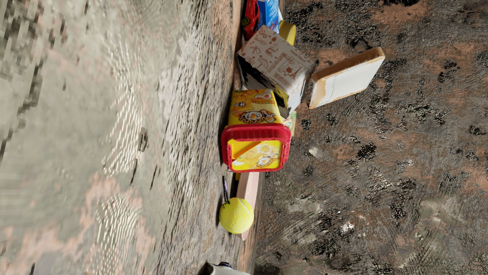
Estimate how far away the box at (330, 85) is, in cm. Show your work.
Opposite edges: (237, 52), (371, 79)
Real span: about 26.8 cm
Span in pixels = sqrt((371 - 237)^2 + (79 - 52)^2) = 137 px
Focal length: about 350 px
Distance = focal length * real span / span in pixels = 350 * 26.8 / 137 = 68.5 cm
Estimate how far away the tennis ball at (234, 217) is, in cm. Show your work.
Opposite edges: (236, 197), (236, 233)
Real span: about 6.7 cm
Span in pixels = 233 - 197 = 36 px
Distance = focal length * real span / span in pixels = 350 * 6.7 / 36 = 65.1 cm
